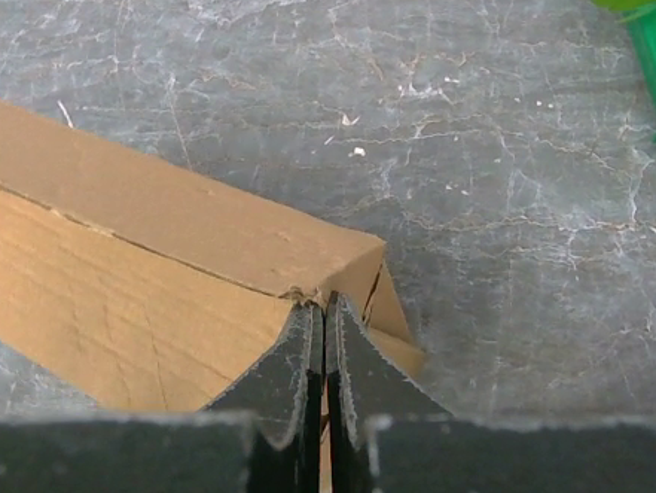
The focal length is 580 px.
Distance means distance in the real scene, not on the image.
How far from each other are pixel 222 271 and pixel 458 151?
23.0 cm

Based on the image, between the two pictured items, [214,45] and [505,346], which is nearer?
[505,346]

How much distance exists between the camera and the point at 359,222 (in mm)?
377

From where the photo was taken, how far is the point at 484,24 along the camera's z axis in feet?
1.26

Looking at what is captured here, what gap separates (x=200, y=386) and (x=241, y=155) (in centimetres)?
24.4

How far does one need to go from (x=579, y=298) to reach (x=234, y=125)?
0.26 meters

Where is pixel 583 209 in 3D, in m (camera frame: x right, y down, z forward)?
(0.151, -0.022, 0.341)

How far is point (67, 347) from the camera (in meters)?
0.21

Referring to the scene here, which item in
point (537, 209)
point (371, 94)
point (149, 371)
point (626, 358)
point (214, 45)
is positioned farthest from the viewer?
point (214, 45)

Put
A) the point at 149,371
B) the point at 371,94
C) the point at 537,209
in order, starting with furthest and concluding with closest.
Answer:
the point at 371,94
the point at 537,209
the point at 149,371

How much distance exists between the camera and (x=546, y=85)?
363 millimetres

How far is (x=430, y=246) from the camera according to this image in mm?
361

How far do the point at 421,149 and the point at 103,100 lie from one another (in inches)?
10.01

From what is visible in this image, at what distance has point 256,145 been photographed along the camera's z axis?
40.8 centimetres

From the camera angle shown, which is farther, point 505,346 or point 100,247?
point 505,346

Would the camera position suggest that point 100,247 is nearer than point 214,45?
Yes

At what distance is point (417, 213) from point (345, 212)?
0.05 metres

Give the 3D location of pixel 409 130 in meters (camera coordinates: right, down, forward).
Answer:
(0.054, -0.076, 0.381)

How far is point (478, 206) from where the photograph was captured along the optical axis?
1.175 ft

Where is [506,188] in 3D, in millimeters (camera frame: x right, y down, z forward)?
(110, -36, 356)

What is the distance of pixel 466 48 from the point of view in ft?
1.26

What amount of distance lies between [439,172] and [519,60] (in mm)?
90

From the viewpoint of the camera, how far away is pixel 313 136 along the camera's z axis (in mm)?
398
